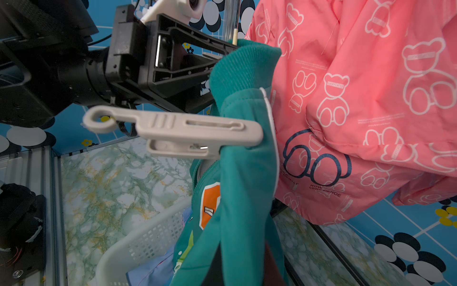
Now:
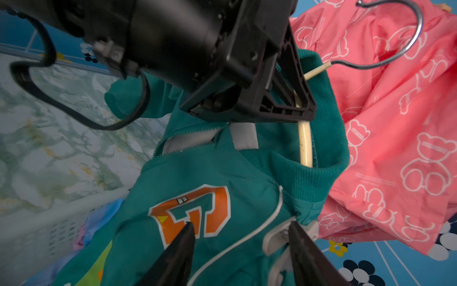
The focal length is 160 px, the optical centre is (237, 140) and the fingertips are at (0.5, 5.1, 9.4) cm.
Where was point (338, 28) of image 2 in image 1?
[277, 9]
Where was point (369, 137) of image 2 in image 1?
[352, 81]
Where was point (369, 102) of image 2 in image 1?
[337, 48]
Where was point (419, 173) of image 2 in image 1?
[421, 91]
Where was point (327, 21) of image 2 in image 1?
[270, 9]
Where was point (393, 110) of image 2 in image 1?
[366, 41]
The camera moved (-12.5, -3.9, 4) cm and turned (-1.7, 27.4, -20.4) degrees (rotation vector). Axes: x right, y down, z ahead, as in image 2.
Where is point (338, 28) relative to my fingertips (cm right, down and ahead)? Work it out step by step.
In image 1: (277, 9)
Lens distortion: small
Without the rotation = (277, 9) rotated by (1.7, -27.4, 20.4) degrees = (243, 18)
Shift in x = 243 − 338 = -95 px
Pixels from centre = 243 − 237 = 6 px
Depth = (focal length × move right − pixels from centre × move ahead) ÷ shift = (160 × (-12.5) − 6 × 4) ÷ (-95) = (-2000 − 24) ÷ (-95) = -2024 ÷ (-95) = 21.3 cm
Right of the camera ≈ 13.5 cm
Down from the camera ≈ -13.9 cm
Offset = (right, down, depth) − fingertips = (13.5, -13.9, 21.3) − (0.5, 5.1, 9.4) = (13.0, -19.0, 11.9) cm
Between the fingers? no
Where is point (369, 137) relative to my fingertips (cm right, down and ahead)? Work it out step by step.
In image 1: (352, 81)
Lens distortion: small
Without the rotation = (352, 81) rotated by (1.7, -27.4, 20.4) degrees = (273, 111)
Shift in x = 273 − 369 = -96 px
Pixels from centre = 273 − 237 = 36 px
Depth = (focal length × move right − pixels from centre × move ahead) ÷ shift = (160 × (-12.5) − 36 × 4) ÷ (-96) = (-2000 − 144) ÷ (-96) = -2144 ÷ (-96) = 22.3 cm
Right of the camera = (x − centre x) × depth ÷ focal length = (369 − 237) × 22.3 ÷ 160 = 18.4 cm
Down from the camera = (y − centre y) × depth ÷ focal length = (137 − 140) × 22.3 ÷ 160 = -0.4 cm
Offset = (right, down, depth) − fingertips = (18.4, -0.4, 22.3) − (0.5, 5.1, 9.4) = (17.9, -5.5, 12.9) cm
Between the fingers? no
